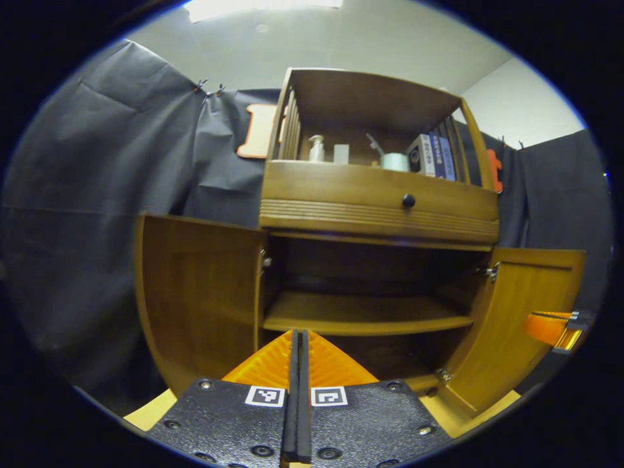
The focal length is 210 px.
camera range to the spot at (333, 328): 15 in
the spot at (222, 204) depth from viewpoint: 27 in
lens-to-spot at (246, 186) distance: 29 in
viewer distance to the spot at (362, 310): 19 in
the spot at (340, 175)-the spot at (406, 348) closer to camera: the spot at (340, 175)
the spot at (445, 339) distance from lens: 18 in
